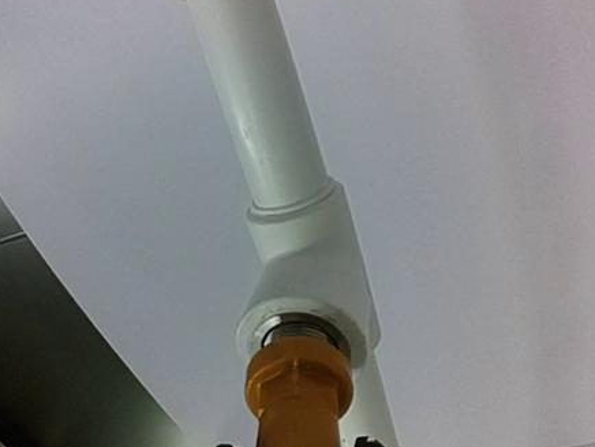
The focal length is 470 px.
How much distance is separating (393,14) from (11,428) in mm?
1638

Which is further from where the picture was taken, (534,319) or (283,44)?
(534,319)

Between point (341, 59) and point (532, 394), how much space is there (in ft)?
1.892

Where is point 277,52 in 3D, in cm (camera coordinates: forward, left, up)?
(12.2, 0.5, 4.6)

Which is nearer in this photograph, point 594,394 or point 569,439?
point 594,394

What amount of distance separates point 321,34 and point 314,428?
37.1 centimetres

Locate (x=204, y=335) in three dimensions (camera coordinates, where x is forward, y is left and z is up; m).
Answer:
(0.682, 0.140, -0.167)

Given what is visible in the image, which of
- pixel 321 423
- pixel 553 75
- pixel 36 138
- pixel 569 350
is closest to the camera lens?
pixel 321 423

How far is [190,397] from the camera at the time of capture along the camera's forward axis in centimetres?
80.4

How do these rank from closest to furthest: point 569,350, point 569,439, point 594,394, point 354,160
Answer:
point 354,160 → point 569,350 → point 594,394 → point 569,439

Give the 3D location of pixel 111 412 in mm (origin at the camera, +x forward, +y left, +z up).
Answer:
(977, 434, -437)

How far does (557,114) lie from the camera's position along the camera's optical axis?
1.290 ft

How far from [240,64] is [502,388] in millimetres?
684

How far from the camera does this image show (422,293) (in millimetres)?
555

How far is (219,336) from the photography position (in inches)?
26.64

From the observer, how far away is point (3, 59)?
1.499ft

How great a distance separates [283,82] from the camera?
12.4cm

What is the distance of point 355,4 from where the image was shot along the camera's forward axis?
37.5cm

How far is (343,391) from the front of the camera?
0.110 m

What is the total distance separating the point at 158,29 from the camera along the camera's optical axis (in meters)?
0.416

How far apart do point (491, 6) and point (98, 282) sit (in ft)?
2.032

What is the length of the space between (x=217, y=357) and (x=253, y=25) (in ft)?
2.156

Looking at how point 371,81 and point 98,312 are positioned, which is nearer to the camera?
point 371,81
